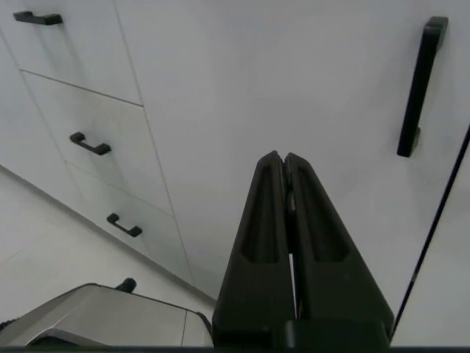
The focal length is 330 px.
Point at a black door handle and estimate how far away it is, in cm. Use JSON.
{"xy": [435, 27], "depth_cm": 20.1}
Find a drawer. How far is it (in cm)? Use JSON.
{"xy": [82, 112], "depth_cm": 58.4}
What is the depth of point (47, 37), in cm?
51.5
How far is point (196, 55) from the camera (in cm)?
35.6
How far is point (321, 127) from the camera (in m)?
0.314
